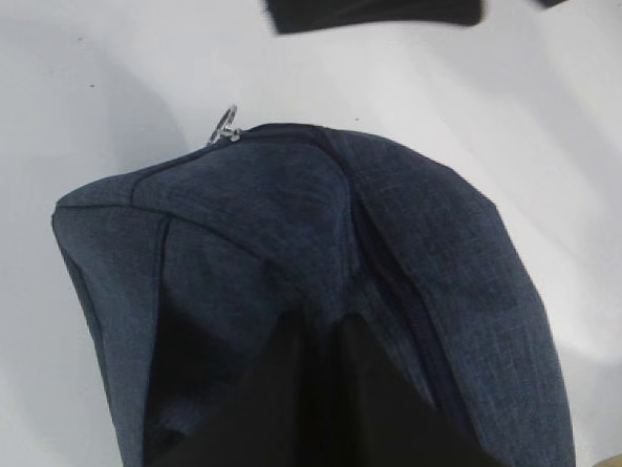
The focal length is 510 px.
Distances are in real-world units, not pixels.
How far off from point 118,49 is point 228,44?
0.085 meters

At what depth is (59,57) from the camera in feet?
1.250

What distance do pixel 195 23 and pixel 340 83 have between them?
0.420 ft

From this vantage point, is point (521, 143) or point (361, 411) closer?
point (361, 411)

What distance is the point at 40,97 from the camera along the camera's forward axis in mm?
372

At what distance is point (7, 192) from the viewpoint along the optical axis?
35.5 cm

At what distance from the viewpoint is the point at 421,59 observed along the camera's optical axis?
0.467m

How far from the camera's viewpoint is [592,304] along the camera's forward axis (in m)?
0.463

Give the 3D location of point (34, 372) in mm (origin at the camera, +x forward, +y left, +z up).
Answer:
(339, 178, -89)

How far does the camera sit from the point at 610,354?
0.458 m

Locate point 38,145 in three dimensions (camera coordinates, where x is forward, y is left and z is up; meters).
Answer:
(0.366, 0.192, 0.062)

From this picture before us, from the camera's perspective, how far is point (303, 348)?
0.331ft

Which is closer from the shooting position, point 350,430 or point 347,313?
point 350,430

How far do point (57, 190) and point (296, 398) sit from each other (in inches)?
13.19

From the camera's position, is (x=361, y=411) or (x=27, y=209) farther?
(x=27, y=209)

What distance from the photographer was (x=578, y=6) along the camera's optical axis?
0.534m

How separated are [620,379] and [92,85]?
497mm
